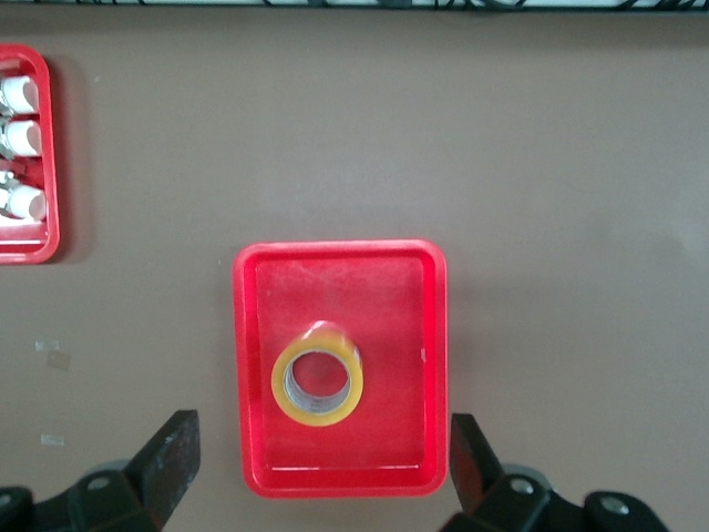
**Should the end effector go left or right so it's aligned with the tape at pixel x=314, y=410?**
Left.

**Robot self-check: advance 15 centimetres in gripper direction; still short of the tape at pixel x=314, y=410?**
Yes.

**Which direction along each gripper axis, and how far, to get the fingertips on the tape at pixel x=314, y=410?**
3.9 centimetres left, 15.9 centimetres down, 35.0 centimetres forward.

